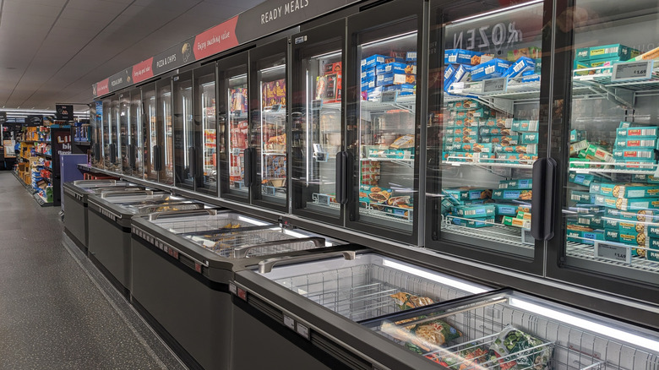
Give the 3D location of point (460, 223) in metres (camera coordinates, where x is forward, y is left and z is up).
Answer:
(2.11, -0.58, -0.17)

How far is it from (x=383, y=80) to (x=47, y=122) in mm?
14386

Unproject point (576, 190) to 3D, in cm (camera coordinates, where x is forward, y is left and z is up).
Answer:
(166, -86, -2)

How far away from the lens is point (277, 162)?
366 cm

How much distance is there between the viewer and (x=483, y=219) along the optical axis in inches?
83.0

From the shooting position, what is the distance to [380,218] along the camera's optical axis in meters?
2.47

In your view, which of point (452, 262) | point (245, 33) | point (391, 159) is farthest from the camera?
point (245, 33)

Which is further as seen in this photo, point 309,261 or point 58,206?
point 58,206

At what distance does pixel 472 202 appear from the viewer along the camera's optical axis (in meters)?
2.21

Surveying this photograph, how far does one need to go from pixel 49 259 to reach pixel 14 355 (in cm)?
297

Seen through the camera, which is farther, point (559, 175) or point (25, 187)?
point (25, 187)

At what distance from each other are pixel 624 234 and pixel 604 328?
34 centimetres

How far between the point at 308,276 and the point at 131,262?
7.85 feet

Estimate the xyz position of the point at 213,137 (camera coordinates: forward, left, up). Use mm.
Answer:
(4391, 1074, 441)

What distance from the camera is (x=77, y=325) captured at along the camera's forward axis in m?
3.92

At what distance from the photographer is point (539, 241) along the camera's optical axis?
5.41 ft

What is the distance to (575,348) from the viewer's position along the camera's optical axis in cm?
175

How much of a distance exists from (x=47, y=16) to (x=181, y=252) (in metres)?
5.48

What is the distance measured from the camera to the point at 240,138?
398 cm

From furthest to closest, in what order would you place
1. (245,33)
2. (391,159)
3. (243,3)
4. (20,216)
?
1. (20,216)
2. (243,3)
3. (245,33)
4. (391,159)

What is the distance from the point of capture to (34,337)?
3.71 meters

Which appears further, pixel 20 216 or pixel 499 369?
pixel 20 216

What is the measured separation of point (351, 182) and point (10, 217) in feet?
31.3
